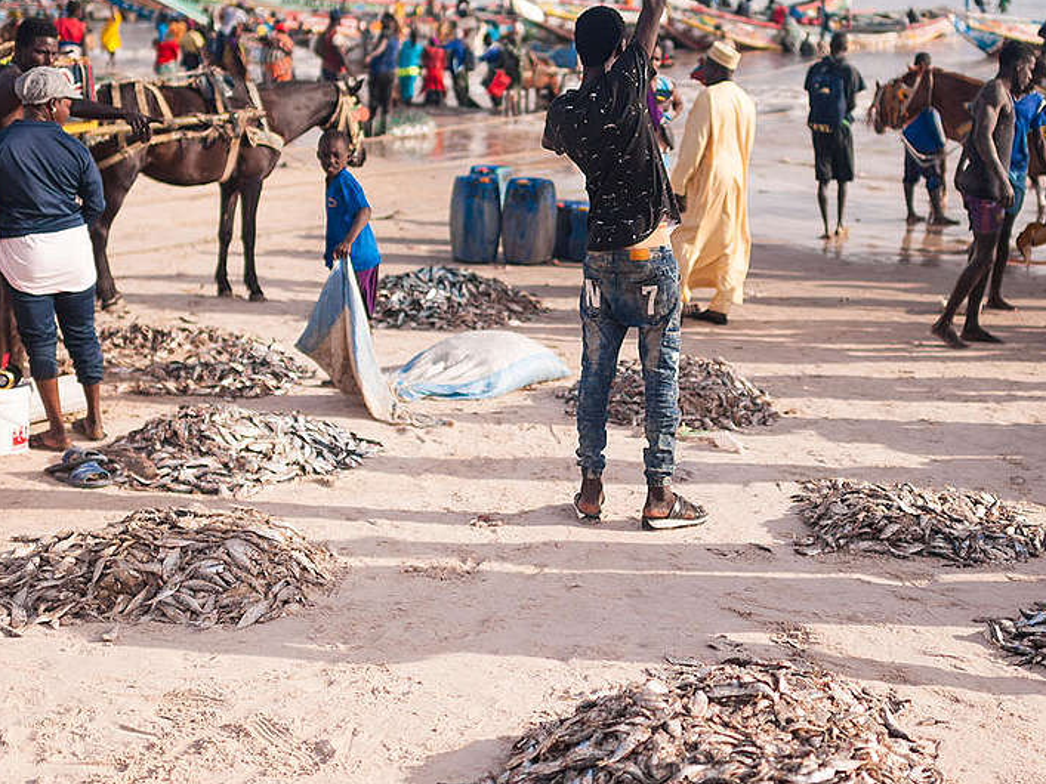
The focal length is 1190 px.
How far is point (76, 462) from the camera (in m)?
5.84
